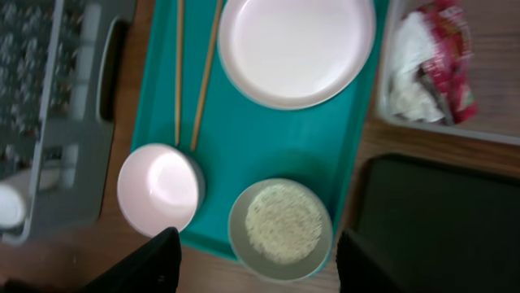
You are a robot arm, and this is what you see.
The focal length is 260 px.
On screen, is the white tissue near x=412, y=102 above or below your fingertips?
above
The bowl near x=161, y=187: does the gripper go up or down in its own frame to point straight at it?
down
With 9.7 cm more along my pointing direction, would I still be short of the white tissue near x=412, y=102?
yes
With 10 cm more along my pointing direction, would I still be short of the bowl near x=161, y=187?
yes
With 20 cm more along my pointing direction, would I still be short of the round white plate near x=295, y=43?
yes
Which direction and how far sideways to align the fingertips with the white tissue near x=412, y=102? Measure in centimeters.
16 cm right
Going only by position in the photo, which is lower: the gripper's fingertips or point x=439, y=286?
point x=439, y=286
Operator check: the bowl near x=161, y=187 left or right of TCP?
left
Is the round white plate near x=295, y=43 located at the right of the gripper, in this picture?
yes
